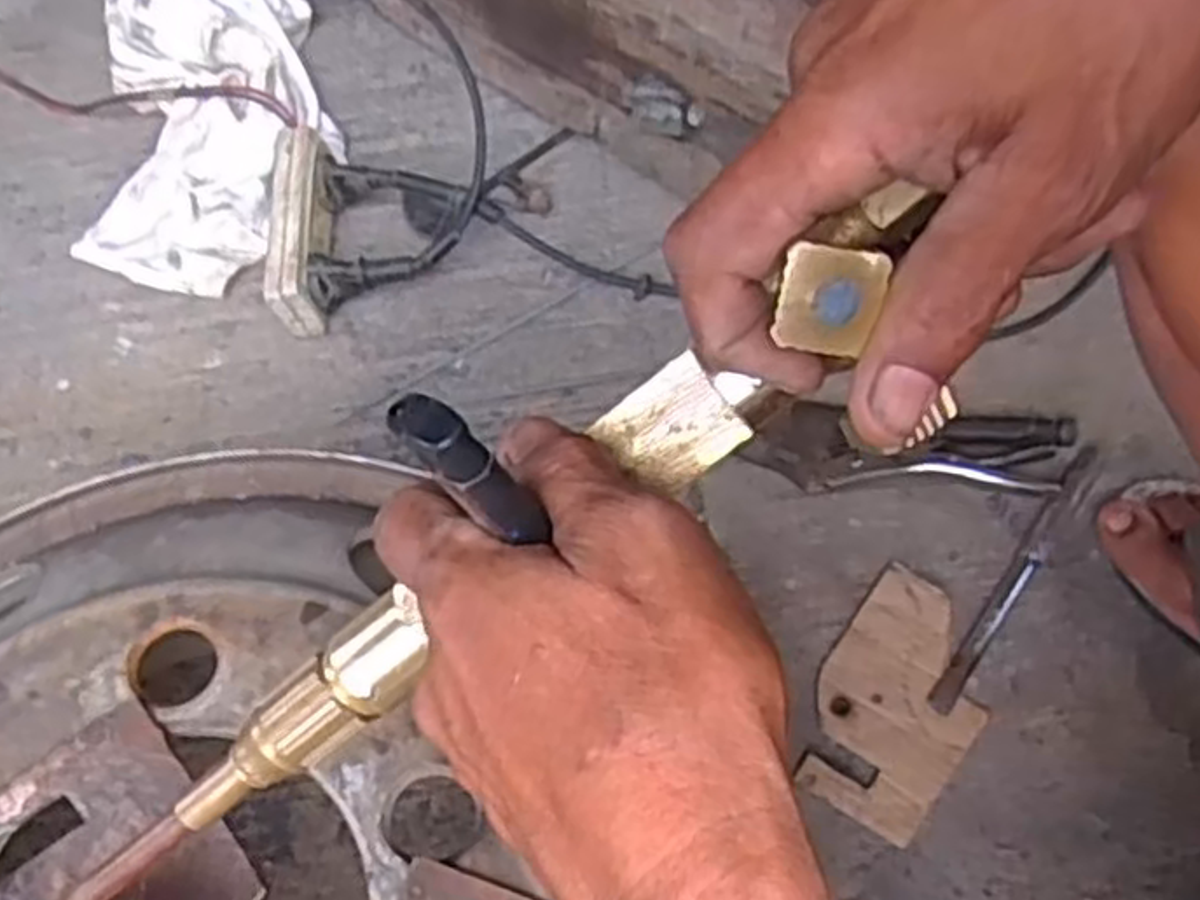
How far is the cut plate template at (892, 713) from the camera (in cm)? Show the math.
Endpoints: (943, 589), (811, 794)
Physical span ~ 13.8 cm
Apparent span = sqrt((943 - 811)**2 + (794 - 589)**2) = 244 px
Focal length ~ 1150 px
Distance from the camera = focal length * physical span / apparent span = 1150 * 13.8 / 244 = 65.0 cm
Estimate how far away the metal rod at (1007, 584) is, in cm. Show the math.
Endpoints: (1094, 446), (934, 712)
Physical span ~ 18.4 cm
Apparent span = sqrt((1094 - 934)**2 + (712 - 446)**2) = 310 px
Distance from the camera = focal length * physical span / apparent span = 1150 * 18.4 / 310 = 68.3 cm
